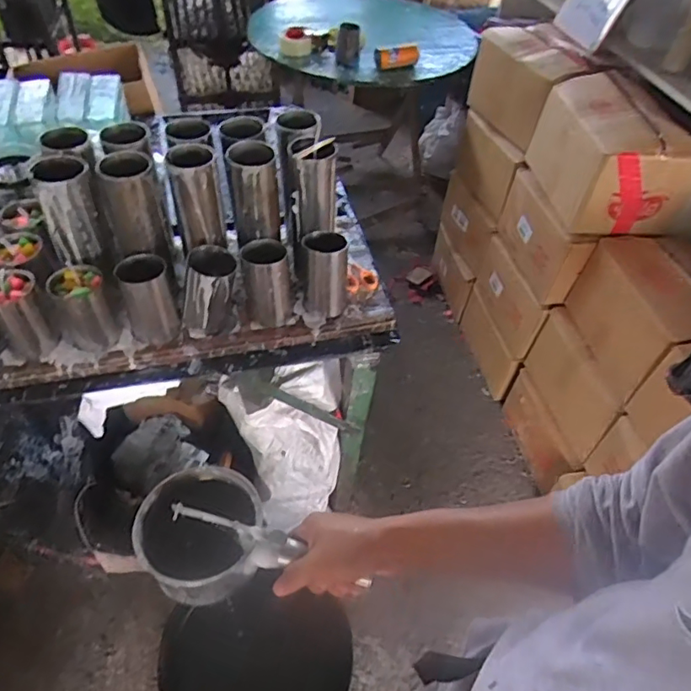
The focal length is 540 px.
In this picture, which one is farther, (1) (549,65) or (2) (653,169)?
(1) (549,65)

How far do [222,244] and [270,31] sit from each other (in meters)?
1.479

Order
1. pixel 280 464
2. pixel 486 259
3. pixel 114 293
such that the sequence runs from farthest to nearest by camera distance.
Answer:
pixel 486 259, pixel 280 464, pixel 114 293

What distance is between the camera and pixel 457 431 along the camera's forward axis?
1.672m

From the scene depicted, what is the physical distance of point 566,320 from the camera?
4.482 feet

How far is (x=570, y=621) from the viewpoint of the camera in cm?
38.1

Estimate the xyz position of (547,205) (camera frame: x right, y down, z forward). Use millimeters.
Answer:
(529, -368, 1413)

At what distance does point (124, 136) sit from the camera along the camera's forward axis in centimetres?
81.2

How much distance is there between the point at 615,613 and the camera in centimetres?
33.7

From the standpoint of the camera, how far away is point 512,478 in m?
1.569

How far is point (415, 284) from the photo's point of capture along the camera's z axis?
2023 millimetres

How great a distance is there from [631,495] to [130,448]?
1055 millimetres

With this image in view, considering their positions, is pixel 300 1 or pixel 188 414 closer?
pixel 188 414

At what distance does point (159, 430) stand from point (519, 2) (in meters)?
2.045

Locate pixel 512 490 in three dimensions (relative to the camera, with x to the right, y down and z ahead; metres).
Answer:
(0.477, 0.414, 1.536)

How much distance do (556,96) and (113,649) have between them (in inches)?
67.95

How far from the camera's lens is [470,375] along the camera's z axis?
179.8 centimetres

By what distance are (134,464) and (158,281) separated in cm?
57.7

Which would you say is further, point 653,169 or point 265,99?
point 265,99

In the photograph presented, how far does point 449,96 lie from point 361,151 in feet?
1.508

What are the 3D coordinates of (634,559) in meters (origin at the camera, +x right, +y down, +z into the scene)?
(0.226, 0.168, 0.422)

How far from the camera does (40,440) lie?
1159 millimetres

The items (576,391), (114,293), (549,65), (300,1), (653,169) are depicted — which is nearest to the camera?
(114,293)
